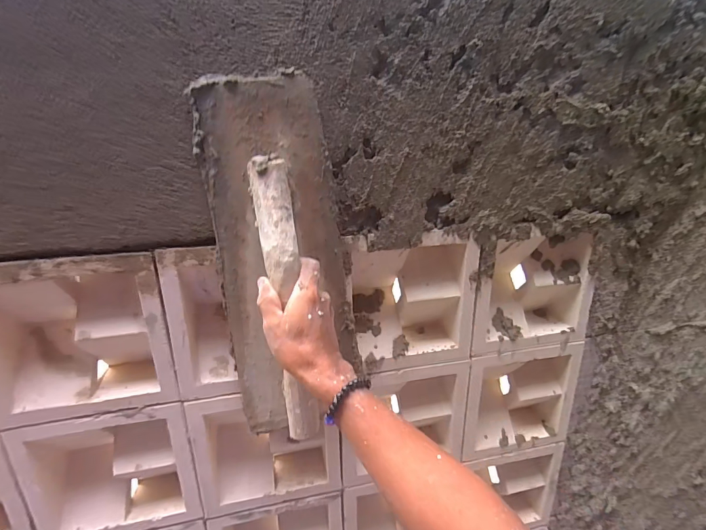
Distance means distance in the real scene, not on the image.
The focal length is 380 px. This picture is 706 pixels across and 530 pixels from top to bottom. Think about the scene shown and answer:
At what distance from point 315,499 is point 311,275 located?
0.389 metres

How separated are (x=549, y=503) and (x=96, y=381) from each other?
2.566 ft

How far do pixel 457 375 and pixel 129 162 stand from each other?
507 mm

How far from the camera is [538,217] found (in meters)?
0.518

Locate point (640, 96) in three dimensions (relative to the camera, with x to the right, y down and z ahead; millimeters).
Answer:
(375, -219, 501)

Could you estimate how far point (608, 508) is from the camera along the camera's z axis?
30.11 inches

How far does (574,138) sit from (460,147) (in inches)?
6.29

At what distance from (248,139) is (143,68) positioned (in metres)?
0.113

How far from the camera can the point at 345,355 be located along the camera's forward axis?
496 mm

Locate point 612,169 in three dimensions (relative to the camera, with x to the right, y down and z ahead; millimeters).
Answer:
(355, -130, 526)

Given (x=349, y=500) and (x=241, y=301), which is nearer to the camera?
(x=241, y=301)

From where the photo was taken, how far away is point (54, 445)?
1.626ft

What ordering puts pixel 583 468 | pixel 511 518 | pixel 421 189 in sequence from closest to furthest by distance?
pixel 511 518
pixel 421 189
pixel 583 468

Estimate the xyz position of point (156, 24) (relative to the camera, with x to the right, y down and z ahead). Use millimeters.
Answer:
(-183, -224, 358)

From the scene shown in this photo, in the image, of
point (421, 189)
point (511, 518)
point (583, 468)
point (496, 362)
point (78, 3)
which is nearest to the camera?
point (511, 518)

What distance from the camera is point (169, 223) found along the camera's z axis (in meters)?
0.415

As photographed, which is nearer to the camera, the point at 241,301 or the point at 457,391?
the point at 241,301

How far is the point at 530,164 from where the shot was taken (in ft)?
1.622

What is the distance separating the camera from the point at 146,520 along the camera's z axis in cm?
53.2

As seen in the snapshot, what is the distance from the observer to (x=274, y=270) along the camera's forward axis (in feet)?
1.296

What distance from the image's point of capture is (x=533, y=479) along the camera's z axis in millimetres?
709

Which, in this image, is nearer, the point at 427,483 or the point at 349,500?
the point at 427,483

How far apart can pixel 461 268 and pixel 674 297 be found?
39.7 cm
